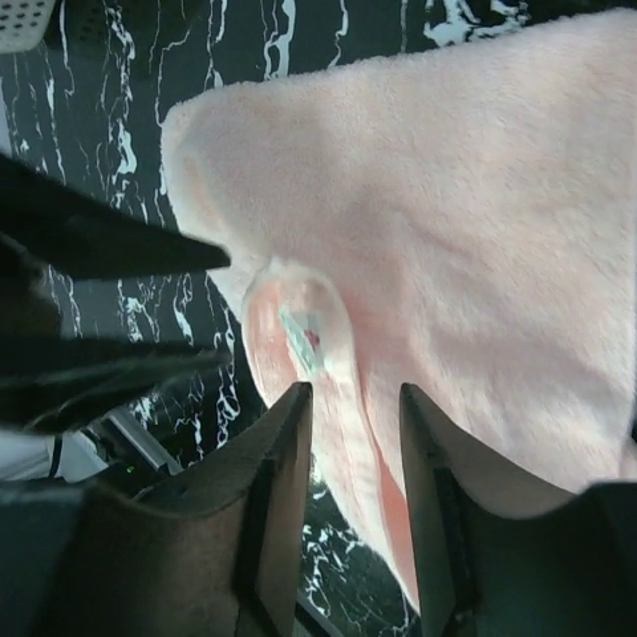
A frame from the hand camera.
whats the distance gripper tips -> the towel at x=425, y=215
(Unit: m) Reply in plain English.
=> Measured from the fingertips, the towel at x=425, y=215 is 0.109 m away.
